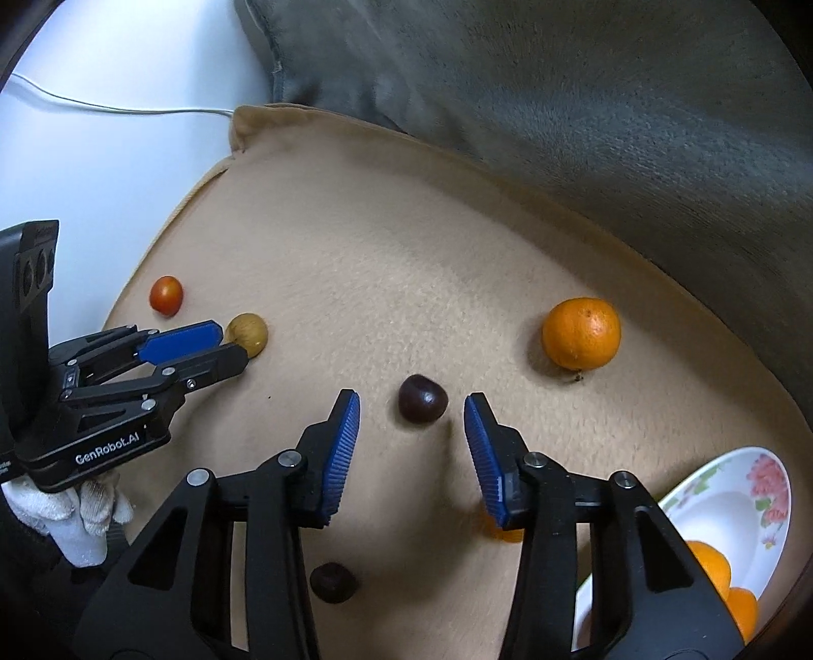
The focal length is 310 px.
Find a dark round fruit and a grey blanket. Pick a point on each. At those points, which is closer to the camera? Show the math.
Dark round fruit: pixel (421, 399), depth ~ 13.4 cm
Grey blanket: pixel (557, 97), depth ~ 8.9 cm
Depths: 8.9 < 13.4
Closer: grey blanket
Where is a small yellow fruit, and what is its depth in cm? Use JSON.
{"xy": [247, 331], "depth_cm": 16.4}
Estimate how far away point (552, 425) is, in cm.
13.0
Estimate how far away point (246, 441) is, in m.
0.16
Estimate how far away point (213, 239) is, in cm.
22.2
